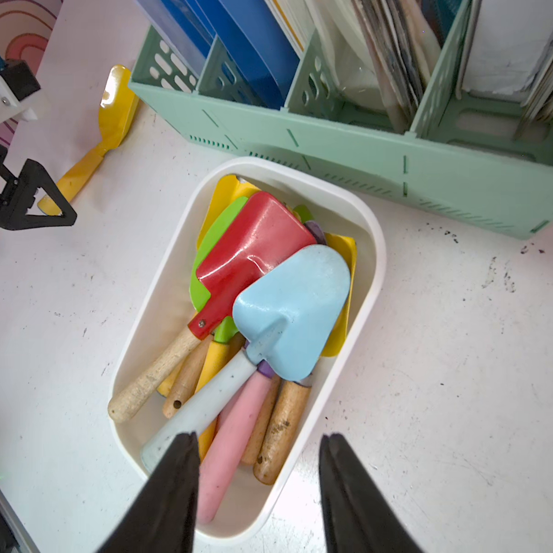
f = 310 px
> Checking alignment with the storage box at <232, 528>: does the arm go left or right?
left
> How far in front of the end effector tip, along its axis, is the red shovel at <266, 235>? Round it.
about 0.16 metres
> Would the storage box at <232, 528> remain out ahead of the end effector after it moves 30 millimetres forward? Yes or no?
yes
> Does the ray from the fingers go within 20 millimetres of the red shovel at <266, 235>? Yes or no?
yes
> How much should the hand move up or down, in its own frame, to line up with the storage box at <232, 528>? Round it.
0.16 metres down
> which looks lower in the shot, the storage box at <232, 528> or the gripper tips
the storage box at <232, 528>
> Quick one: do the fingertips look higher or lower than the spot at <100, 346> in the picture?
lower
